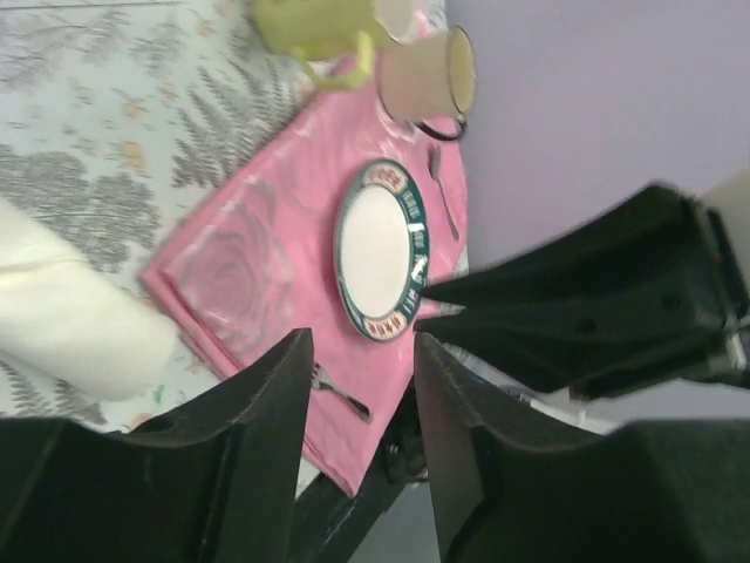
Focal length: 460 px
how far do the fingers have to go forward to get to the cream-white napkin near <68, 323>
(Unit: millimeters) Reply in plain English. Only counting the approach direction, the cream-white napkin near <68, 323> is forward of the fingertip plane by 44 millimeters.
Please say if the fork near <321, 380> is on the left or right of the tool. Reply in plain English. Relative to the end effector, the fork near <321, 380> falls on the left.
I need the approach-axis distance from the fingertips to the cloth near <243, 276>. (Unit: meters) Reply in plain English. Only counting the approach direction, the cloth near <243, 276> is forward of the fingertip plane by 0.144 meters.
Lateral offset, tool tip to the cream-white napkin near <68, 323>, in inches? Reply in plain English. Taken left-right from the claw, the cream-white napkin near <68, 323> is located 5.6 inches left.
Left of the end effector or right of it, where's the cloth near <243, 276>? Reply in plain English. The cloth near <243, 276> lies to the gripper's left.
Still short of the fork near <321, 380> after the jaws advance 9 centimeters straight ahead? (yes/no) yes
